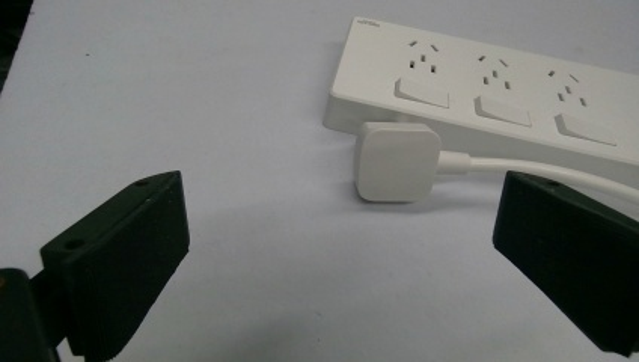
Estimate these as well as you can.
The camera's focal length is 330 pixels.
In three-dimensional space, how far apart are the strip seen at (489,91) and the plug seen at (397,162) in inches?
3.3 inches

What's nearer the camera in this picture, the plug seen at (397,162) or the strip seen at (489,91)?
the plug

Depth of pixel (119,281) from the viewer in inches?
2.5 inches

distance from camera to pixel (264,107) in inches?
7.8 inches

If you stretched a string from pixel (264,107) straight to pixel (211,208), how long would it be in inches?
2.9 inches

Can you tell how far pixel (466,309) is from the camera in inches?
5.5 inches

